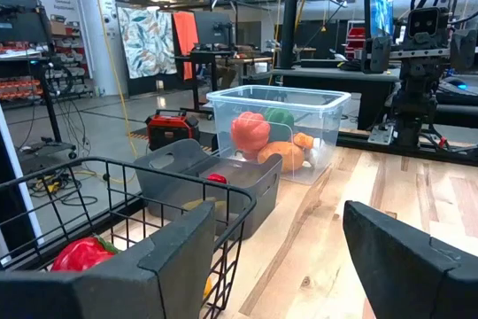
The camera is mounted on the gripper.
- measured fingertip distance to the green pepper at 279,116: 401 millimeters
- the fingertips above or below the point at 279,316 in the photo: above
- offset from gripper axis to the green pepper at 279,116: right: 31 millimeters / down: 40 millimeters
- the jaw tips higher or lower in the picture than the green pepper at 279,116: lower
